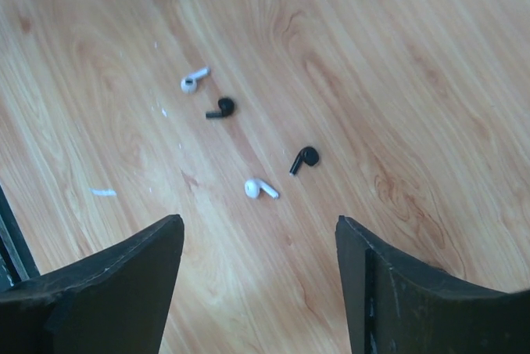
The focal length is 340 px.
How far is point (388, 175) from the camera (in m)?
0.296
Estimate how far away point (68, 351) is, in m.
0.068
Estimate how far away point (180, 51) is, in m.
0.335
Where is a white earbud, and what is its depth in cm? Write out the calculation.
Pixel: (254, 184)
Endpoints: (245, 188), (273, 188)
Apparent size = 273 - 245 = 28 px
Actual size ~ 2.6 cm
Distance from the camera = focal length * actual size / apparent size = 340 * 2.6 / 28 = 31.6 cm
